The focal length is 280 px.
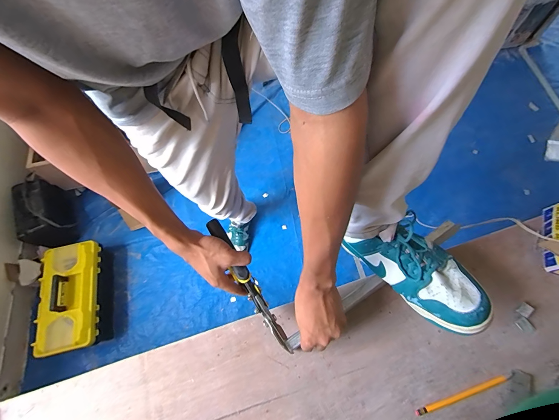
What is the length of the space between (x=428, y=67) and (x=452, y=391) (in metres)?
0.509

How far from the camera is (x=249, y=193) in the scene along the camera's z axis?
1.402 meters

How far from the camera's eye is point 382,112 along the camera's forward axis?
0.893 feet

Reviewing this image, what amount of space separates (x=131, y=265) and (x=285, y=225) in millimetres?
738

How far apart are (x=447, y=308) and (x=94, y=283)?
4.068 feet

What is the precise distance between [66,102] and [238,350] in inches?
17.93

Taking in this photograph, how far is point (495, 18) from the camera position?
0.621 ft

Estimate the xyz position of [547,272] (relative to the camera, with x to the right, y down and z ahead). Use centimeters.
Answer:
(50.1, 11.5, 51.9)

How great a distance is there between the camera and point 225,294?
1246 mm

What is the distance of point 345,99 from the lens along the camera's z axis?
21.6 cm

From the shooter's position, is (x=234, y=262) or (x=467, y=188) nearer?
(x=234, y=262)

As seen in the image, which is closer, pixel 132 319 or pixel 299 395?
pixel 299 395

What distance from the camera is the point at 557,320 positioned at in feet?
1.609

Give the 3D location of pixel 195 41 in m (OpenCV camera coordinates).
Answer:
(-0.087, -0.177, 0.286)

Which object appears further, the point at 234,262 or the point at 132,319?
the point at 132,319

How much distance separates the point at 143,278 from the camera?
129.4 cm

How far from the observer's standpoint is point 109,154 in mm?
361

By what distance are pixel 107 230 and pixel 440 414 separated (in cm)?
144.9

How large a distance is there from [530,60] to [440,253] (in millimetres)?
1966

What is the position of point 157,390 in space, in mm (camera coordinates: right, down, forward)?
(-210, 308, 497)

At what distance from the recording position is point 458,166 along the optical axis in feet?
4.463

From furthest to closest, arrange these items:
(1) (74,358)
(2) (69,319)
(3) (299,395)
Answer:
(1) (74,358), (2) (69,319), (3) (299,395)

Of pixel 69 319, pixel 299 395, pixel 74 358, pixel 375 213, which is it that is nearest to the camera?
pixel 375 213
